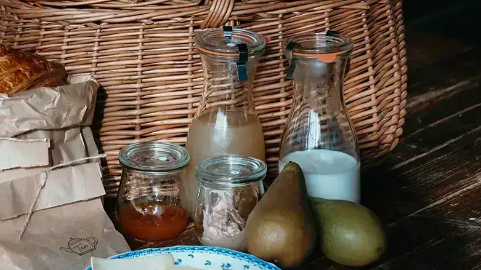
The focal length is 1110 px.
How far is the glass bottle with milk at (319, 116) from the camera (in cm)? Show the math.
Opposite edges: (319, 32), (319, 197)
Real span ≈ 19.4 cm
Apparent span = 197 - 32 = 165 px
Depth = focal length × real span / apparent span = 1110 × 19.4 / 165 = 130.5 cm
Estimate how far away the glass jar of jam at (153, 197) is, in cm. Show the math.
Opposite edges: (153, 141), (153, 242)
Real span ≈ 11.5 cm
Apparent span = 242 - 141 = 101 px
Depth = focal length × real span / apparent span = 1110 × 11.5 / 101 = 126.4 cm
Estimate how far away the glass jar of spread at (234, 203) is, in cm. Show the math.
Opposite edges: (233, 155), (233, 249)
Real span ≈ 10.4 cm
Apparent span = 249 - 155 = 94 px
Depth = focal length × real span / apparent span = 1110 × 10.4 / 94 = 122.8 cm
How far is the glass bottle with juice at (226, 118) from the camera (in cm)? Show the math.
Opposite edges: (195, 34), (195, 209)
Real span ≈ 20.2 cm
Apparent span = 209 - 34 = 175 px
Depth = focal length × real span / apparent span = 1110 × 20.2 / 175 = 128.1 cm
